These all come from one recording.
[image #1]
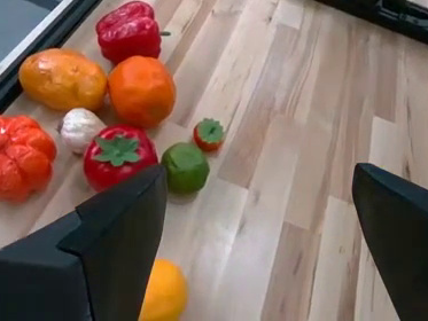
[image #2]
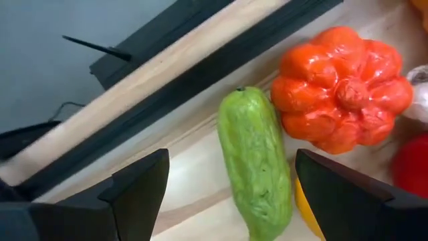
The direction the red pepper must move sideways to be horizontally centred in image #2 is left.
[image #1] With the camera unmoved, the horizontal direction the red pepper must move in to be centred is right.
